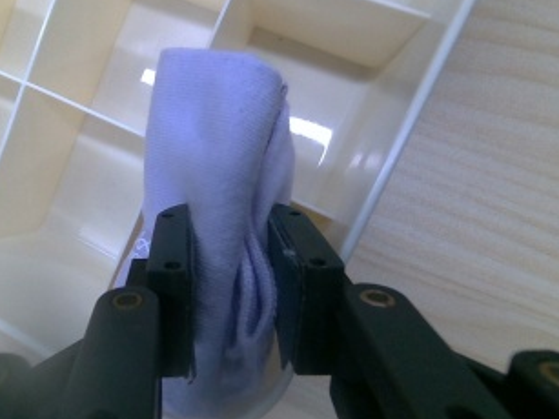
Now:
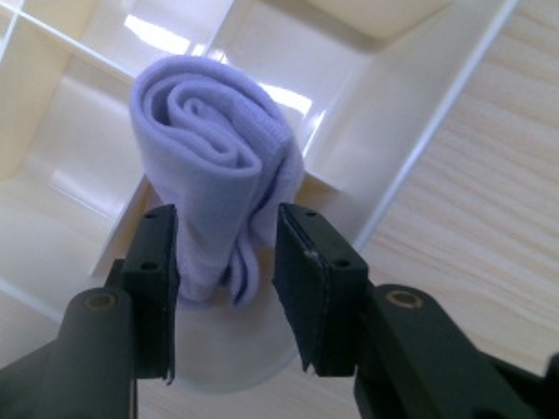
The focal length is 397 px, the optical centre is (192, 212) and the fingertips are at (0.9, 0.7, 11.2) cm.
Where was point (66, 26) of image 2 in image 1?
[75, 93]
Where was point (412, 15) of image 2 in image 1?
[395, 38]
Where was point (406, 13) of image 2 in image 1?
[390, 37]
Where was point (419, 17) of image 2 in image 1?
[402, 38]
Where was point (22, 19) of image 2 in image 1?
[31, 89]
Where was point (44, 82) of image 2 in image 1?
[61, 140]
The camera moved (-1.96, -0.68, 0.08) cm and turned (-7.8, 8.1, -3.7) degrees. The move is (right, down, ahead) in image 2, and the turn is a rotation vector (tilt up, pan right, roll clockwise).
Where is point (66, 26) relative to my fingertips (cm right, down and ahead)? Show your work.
In image 1: (75, 93)
Lens distortion: small
Without the rotation = (75, 93) rotated by (7.8, -8.1, 3.7) degrees = (13, 12)
Disparity in x = 13 - 66 = -53 px
Pixels from centre = 13 - 192 = -179 px
Depth = (focal length * move right - pixels from centre * move ahead) / disparity = (397 * (-1.96) - (-179) * 0.08) / (-53) = (-778.12 - (-14.32)) / (-53) = -763.8 / (-53) = 14.4 cm
Right of the camera = (x - centre x) * depth / focal length = (66 - 192) * 14.4 / 397 = -4.6 cm
Down from the camera = (y - centre y) * depth / focal length = (26 - 212) * 14.4 / 397 = -6.7 cm
From the fingertips = (right, down, depth) - fingertips = (-4.6, -6.7, 14.4) - (0.9, 0.7, 11.2) = (-5.5, -7.4, 3.2) cm
Would closing now pinch that exact spot? no
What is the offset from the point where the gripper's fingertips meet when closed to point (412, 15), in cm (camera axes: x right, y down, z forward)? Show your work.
In image 1: (395, 38)
Lens distortion: small
Without the rotation = (395, 38) rotated by (7.8, -8.1, 3.7) degrees = (352, -5)
Disparity in x = 352 - 412 = -60 px
Pixels from centre = 352 - 192 = 160 px
Depth = (focal length * move right - pixels from centre * move ahead) / disparity = (397 * (-1.96) - 160 * 0.08) / (-60) = (-778.12 - 12.8) / (-60) = -790.92 / (-60) = 13.2 cm
Right of the camera = (x - centre x) * depth / focal length = (412 - 192) * 13.2 / 397 = 7.3 cm
Down from the camera = (y - centre y) * depth / focal length = (15 - 212) * 13.2 / 397 = -6.6 cm
From the fingertips = (right, down, depth) - fingertips = (7.3, -6.6, 13.2) - (0.9, 0.7, 11.2) = (6.4, -7.3, 2.0) cm
Would closing now pinch that exact spot? no
